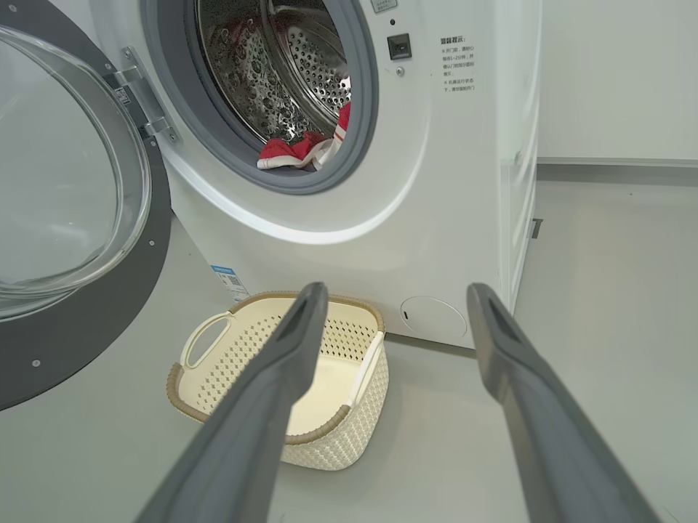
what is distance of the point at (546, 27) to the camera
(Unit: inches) Estimated at 29.5 inches.
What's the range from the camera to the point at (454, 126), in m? 0.372 meters, roughly.
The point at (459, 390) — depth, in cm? Roughly 55.7 centimeters from the viewpoint.
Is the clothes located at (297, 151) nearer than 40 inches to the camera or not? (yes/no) Yes
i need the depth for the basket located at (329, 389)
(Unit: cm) The depth is 62.2 centimeters.
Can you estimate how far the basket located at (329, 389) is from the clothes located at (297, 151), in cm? Straight line: 40.0 centimeters.
